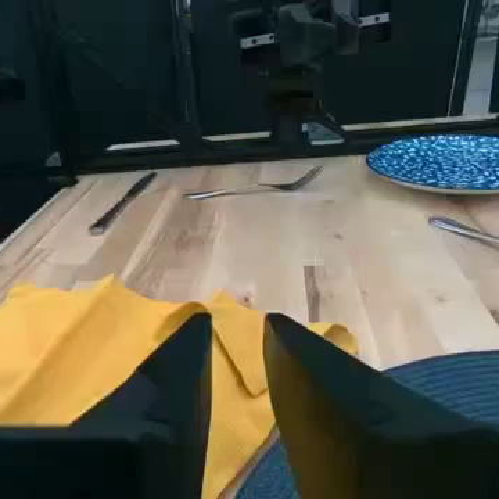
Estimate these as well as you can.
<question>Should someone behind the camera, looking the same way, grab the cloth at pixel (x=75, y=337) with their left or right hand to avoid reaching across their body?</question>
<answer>Left.</answer>
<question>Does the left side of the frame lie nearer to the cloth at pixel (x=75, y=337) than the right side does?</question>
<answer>Yes.</answer>
